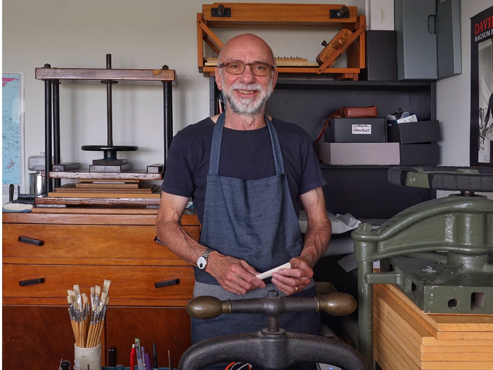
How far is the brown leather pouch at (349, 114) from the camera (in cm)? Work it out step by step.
Endpoints: (314, 141), (377, 111)
Real span: about 41.1 cm
Span in pixels = sqrt((377 - 314)^2 + (141 - 111)^2) = 70 px
Focal length: about 540 px
Distance from the camera = focal length * real span / span in pixels = 540 * 41.1 / 70 = 317.1 cm
